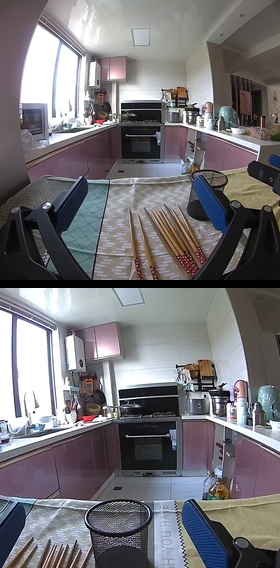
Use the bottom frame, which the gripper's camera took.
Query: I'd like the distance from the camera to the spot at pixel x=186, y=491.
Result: Measured from the camera, the spot at pixel x=186, y=491 is 80.7 in away.
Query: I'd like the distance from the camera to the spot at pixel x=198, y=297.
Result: Measured from the camera, the spot at pixel x=198, y=297 is 76.9 in away.
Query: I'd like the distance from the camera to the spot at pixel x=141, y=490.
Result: Measured from the camera, the spot at pixel x=141, y=490 is 84.8 in away.
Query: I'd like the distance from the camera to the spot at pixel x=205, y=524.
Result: Measured from the camera, the spot at pixel x=205, y=524 is 3.3 in away.
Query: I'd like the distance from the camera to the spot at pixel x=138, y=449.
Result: Measured from the camera, the spot at pixel x=138, y=449 is 100.1 in away.
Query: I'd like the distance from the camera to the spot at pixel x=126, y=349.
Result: Measured from the camera, the spot at pixel x=126, y=349 is 115.6 in away.
